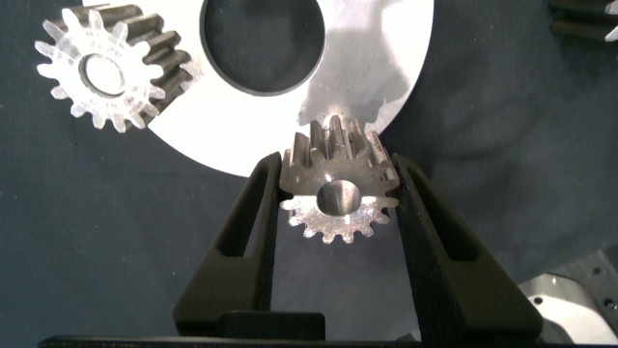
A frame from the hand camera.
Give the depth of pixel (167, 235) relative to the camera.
191 mm
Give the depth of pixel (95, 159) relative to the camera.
162 mm
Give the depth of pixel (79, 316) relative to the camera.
231 mm
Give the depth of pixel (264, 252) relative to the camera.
77 mm
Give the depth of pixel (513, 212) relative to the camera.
190 mm
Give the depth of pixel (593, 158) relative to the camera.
172 mm
